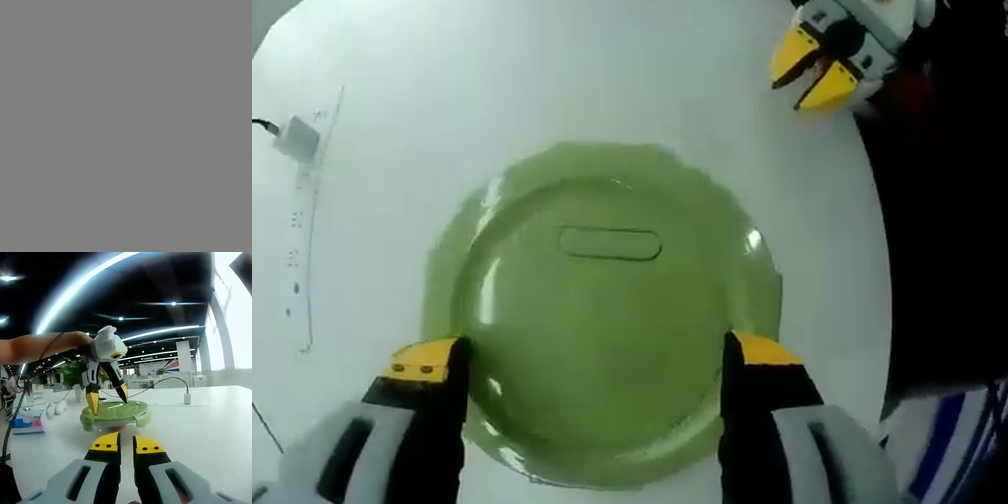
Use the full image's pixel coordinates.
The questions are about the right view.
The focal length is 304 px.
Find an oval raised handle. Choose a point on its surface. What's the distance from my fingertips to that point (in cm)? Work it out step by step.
Where the fingertips would meet: pixel (579, 336), depth ≈ 12.4 cm
Oval raised handle: pixel (610, 241), depth ≈ 12.3 cm
Ahead = object depth - fingertip depth = 12.3 - 12.4 = -0.1 cm
Right of the fingertips ≈ 1.2 cm
Down from the fingertips ≈ -4.1 cm
Distance = √(ahead² + right² + down²) = √((-0.1)² + 1.2² + (-4.1)²) = 4.3 cm
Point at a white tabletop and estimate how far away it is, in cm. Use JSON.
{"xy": [546, 58], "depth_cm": 24.0}
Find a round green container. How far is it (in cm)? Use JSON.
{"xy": [602, 322], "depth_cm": 11.5}
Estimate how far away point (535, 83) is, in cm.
23.3
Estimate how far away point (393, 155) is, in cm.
22.3
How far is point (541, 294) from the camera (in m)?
0.118
